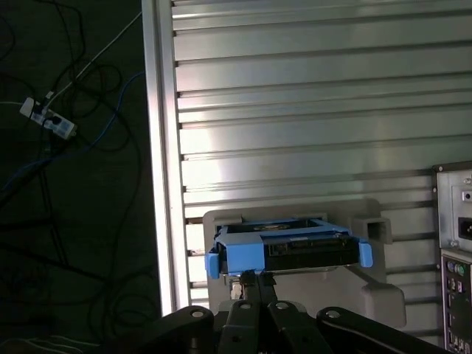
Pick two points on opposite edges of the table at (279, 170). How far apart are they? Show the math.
Actual size ≈ 34.5 cm
Opposite edges: (153, 170), (428, 170)
Size in the image = 428 - 153 = 275 px
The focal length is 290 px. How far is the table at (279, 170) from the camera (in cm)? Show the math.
Distance = focal length × actual size / size in the image = 290 × 34.5 / 275 = 36.4 cm
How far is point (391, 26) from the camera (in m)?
0.368
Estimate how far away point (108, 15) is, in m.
1.214
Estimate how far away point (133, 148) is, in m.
1.201
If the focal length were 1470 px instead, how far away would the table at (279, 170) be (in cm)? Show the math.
Distance = focal length × actual size / size in the image = 1470 × 34.5 / 275 = 184.4 cm
